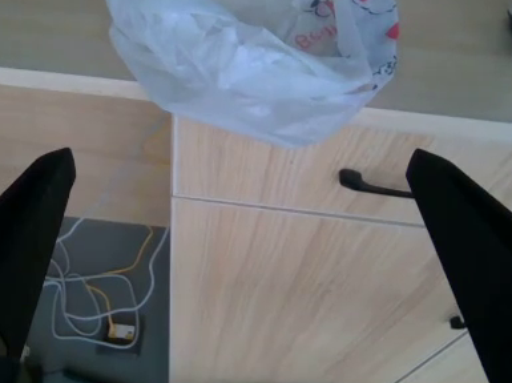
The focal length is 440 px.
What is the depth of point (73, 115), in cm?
103.7
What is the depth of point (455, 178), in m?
0.111
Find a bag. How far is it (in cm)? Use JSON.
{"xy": [256, 29], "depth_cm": 28.0}
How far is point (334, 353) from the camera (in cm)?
75.0
